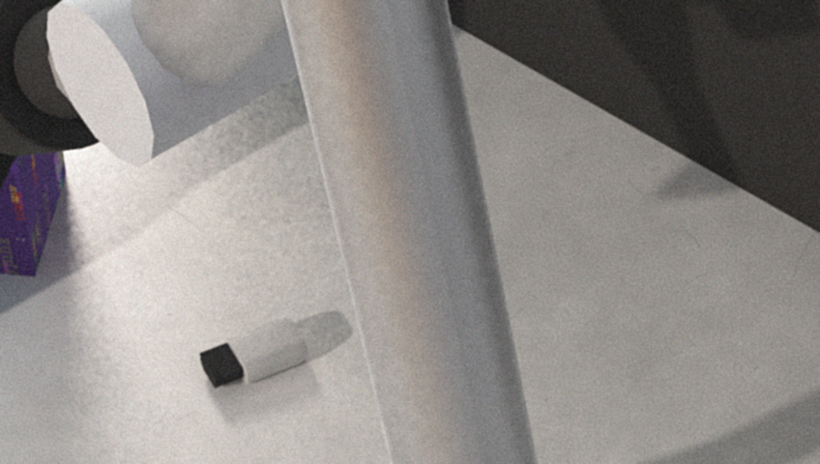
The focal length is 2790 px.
width of the plug at pixel [255, 353] in scene:
3 centimeters.
object length the plug at pixel [255, 353]:
6 centimeters.
the plug at pixel [255, 353] depth (from camera):
159 centimeters.
